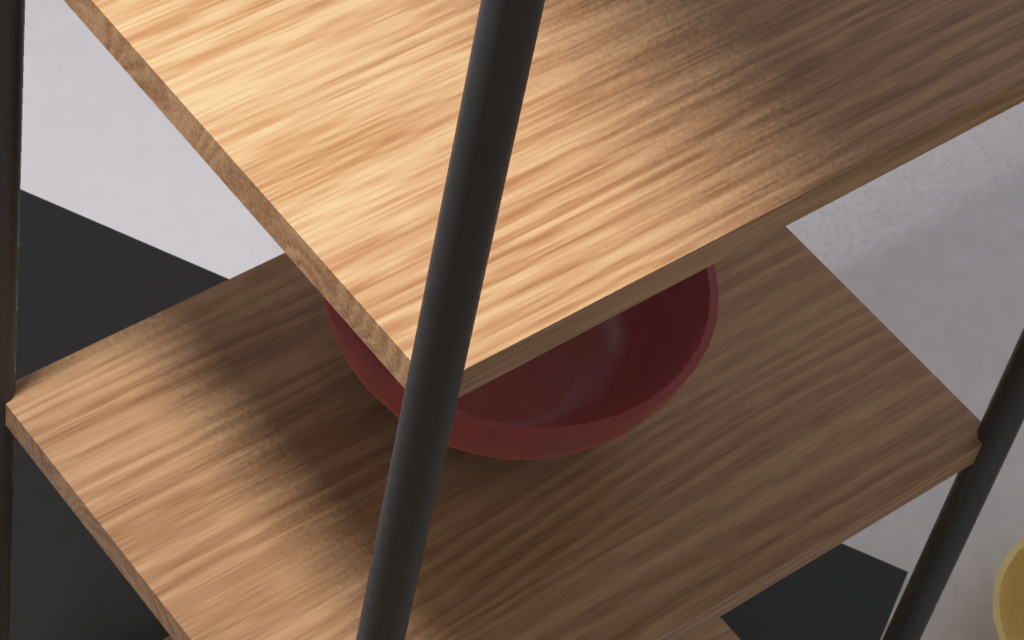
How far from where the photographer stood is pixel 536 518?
982 millimetres

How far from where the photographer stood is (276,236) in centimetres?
75.7

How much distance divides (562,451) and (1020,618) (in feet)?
1.273

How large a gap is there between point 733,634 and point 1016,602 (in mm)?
132

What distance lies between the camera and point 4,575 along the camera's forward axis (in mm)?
1061

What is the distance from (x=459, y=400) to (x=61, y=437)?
0.458ft

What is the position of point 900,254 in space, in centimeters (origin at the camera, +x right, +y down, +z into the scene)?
(19.3, -3.2, 141.7)

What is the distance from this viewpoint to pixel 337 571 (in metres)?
0.956

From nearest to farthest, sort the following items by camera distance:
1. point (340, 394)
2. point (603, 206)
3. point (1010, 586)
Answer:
point (603, 206) → point (340, 394) → point (1010, 586)

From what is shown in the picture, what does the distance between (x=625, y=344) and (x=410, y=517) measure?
281 mm

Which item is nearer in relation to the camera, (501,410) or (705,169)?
(705,169)

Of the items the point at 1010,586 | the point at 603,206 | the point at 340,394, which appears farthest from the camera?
the point at 1010,586

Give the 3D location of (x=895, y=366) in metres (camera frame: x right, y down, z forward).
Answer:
(0.141, 0.017, 1.050)

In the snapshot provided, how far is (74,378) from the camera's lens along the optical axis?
3.251 feet

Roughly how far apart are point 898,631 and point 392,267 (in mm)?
446

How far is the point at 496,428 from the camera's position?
936 millimetres

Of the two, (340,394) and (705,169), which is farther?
(340,394)

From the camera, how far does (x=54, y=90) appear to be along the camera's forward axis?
1402mm

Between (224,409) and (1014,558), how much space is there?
0.427 m

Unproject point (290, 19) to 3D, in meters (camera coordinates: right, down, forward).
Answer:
(-0.062, -0.084, 0.796)

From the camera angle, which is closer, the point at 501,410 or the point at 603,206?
the point at 603,206

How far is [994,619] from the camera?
123.6 centimetres

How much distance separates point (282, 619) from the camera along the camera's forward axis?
94.1cm
